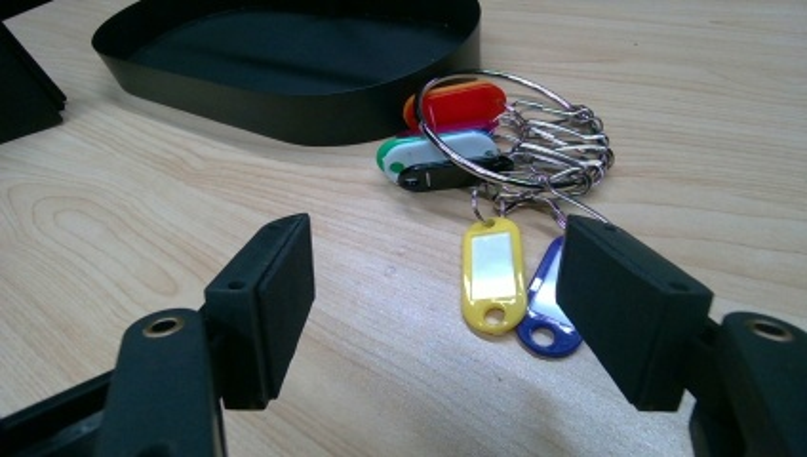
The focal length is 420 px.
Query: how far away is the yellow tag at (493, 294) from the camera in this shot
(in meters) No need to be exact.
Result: 0.14 meters
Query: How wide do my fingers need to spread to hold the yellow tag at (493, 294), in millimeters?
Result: 20 millimeters
